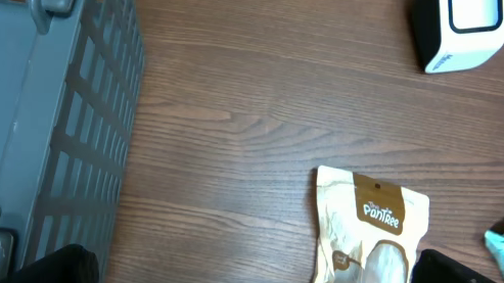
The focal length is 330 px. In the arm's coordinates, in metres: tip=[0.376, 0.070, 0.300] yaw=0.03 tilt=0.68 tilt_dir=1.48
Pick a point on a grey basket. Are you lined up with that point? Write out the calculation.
Grey basket: at (67, 55)
Spot straight below the gripper: (224, 232)
Offset right in the picture ≈ -0.084 m
Offset up in the picture ≈ 0.090 m
Picture right, in the arm's axes = (cos(yaw), sin(yaw)) = (cos(0.03), sin(0.03)) = (1.000, 0.030)
Picture up, in the arm's axes = (-sin(yaw), cos(yaw)) = (-0.030, 1.000)
Move = offset right * picture right + offset up * picture up = -0.084 * (1.000, 0.030) + 0.090 * (-0.030, 1.000) = (-0.087, 0.087) m
Goal = tip + move = (0.376, 0.070) + (-0.087, 0.087) = (0.289, 0.157) m
Length of the move = sqrt((-0.087)^2 + 0.087^2) = 0.123 m
Lined up (within 0.02 m)? 0.123 >= 0.02, so no
